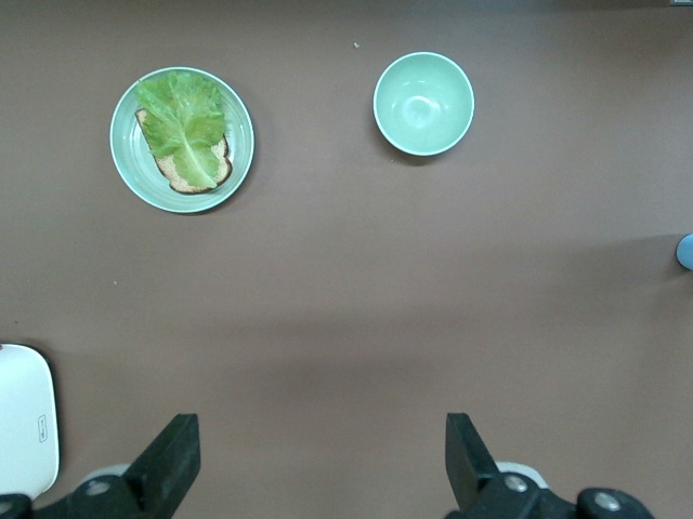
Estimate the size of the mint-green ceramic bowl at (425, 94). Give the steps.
Real size ≈ 13.4 cm
Edges: (423, 52), (423, 155)
Size in pixels = 155 - 52 = 103 px
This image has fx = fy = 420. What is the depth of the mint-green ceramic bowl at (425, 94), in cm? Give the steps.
Distance from the camera = focal length · real size / size in pixels = 420 · 13.4 / 103 = 54.6 cm
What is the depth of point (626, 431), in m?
0.658
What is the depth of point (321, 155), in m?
0.608
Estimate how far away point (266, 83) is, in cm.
59.7
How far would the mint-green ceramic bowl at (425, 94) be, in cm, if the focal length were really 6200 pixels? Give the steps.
Distance from the camera = focal length · real size / size in pixels = 6200 · 13.4 / 103 = 806.6 cm
